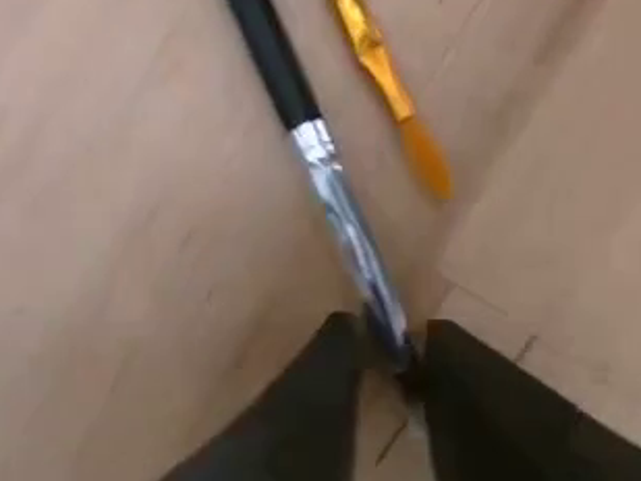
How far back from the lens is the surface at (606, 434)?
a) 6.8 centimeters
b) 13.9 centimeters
a)
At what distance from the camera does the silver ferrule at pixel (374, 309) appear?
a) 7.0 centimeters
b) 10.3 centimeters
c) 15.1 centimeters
b)
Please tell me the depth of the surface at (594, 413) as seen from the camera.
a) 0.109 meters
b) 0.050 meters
a)
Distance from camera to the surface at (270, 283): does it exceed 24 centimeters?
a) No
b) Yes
a)
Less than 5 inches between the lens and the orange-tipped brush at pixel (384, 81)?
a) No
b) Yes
b)
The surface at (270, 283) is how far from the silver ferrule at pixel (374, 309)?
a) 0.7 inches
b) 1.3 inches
a)
